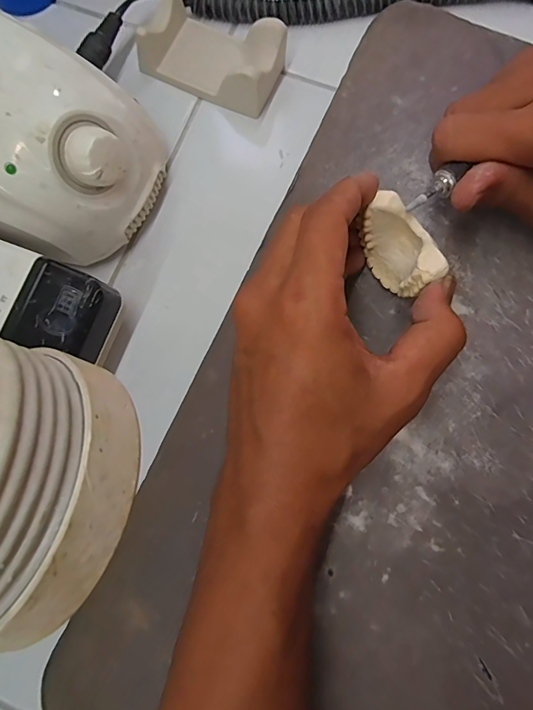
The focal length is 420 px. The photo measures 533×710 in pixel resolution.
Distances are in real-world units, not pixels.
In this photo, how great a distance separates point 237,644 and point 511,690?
151mm

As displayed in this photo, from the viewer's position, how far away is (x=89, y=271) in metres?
0.259

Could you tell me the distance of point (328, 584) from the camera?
23.0 cm

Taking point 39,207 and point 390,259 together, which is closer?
point 39,207

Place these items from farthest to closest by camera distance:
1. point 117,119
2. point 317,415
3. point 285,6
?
point 285,6 > point 117,119 > point 317,415

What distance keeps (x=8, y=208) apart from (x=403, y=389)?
211 millimetres

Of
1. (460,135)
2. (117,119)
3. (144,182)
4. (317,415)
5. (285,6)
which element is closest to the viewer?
(317,415)

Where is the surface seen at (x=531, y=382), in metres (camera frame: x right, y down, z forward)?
(0.152, 0.015, 0.235)

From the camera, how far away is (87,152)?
0.656ft

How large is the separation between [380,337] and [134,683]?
0.739ft

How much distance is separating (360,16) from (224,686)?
0.388 metres

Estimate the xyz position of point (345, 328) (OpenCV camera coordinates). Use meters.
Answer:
(0.033, -0.011, 0.170)

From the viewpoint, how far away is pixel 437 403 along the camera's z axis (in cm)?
23.8

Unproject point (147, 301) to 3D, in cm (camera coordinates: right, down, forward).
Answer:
(-7.3, -3.4, 26.1)

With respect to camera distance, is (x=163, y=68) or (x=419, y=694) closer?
(x=419, y=694)

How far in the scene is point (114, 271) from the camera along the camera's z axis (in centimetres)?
26.4

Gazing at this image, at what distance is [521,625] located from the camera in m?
0.223

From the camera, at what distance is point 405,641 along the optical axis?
0.227 meters

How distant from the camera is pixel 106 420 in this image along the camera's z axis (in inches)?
3.54

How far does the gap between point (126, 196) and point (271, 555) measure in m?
0.199

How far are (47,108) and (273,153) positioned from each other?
5.12 inches

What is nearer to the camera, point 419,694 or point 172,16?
point 419,694

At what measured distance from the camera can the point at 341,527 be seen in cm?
23.4
